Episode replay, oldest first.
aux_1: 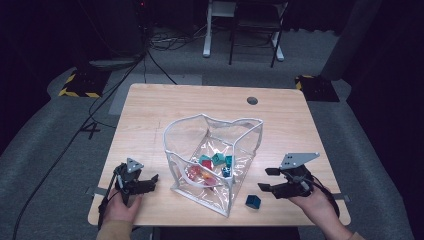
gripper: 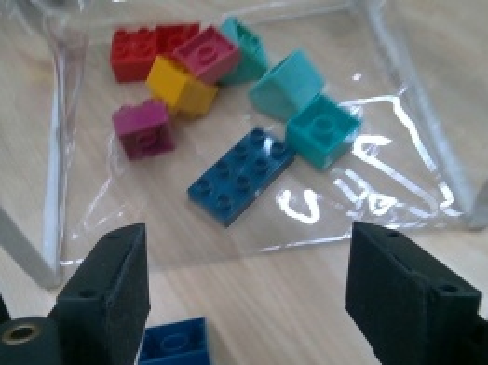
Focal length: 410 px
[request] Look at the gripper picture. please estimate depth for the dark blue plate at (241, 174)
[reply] 0.236m
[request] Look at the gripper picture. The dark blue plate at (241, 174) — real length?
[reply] 0.061m
